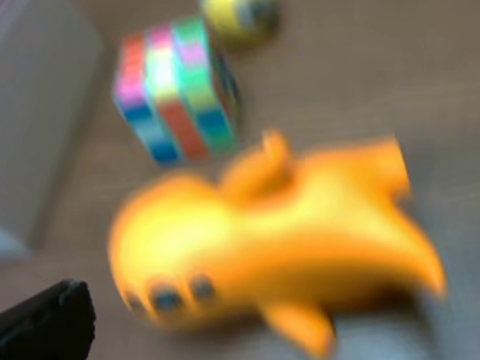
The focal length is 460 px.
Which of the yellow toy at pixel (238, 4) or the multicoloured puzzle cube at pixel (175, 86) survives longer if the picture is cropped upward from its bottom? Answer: the yellow toy
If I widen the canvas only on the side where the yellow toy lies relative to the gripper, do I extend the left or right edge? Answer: left
